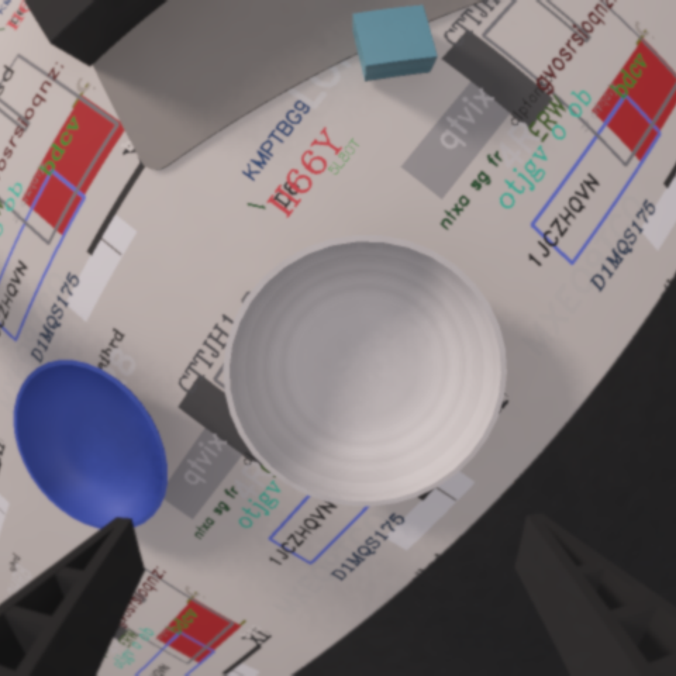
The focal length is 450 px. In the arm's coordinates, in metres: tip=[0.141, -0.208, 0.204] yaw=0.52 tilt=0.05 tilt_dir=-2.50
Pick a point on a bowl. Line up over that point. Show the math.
Bowl: pixel (365, 371)
Where the gripper would land: (343, 370)
Error right in the picture ≈ 0.011 m
Error up in the picture ≈ -0.001 m
Picture right, in the arm's axes = (cos(yaw), sin(yaw)) = (cos(0.52), sin(0.52)) = (0.868, 0.497)
Picture up, in the arm's axes = (-sin(yaw), cos(yaw)) = (-0.497, 0.868)
Move = error right · picture right + error up · picture up = 0.011 · (0.868, 0.497) + (-0.001) · (-0.497, 0.868) = (0.010, 0.005) m
New position = tip + move = (0.141, -0.208) + (0.010, 0.005) = (0.151, -0.203) m
Length of the move = √(0.010² + 0.005²) = 0.011 m
Lined up already (within 0.02 m)? 0.011 < 0.02, so yes
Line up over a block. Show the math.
Block: pixel (393, 42)
Where the gripper would land: (343, 370)
Error right in the picture ≈ 0.023 m
Error up in the picture ≈ 0.164 m
Picture right, in the arm's axes = (cos(yaw), sin(yaw)) = (cos(0.52), sin(0.52)) = (0.868, 0.497)
Picture up, in the arm's axes = (-sin(yaw), cos(yaw)) = (-0.497, 0.868)
Move = error right · picture right + error up · picture up = 0.023 · (0.868, 0.497) + 0.164 · (-0.497, 0.868) = (-0.062, 0.154) m
New position = tip + move = (0.141, -0.208) + (-0.062, 0.154) = (0.079, -0.054) m
Length of the move = √((-0.062)² + 0.154²) = 0.166 m
Lined up already (within 0.02 m)? 0.166 ≥ 0.02, so no
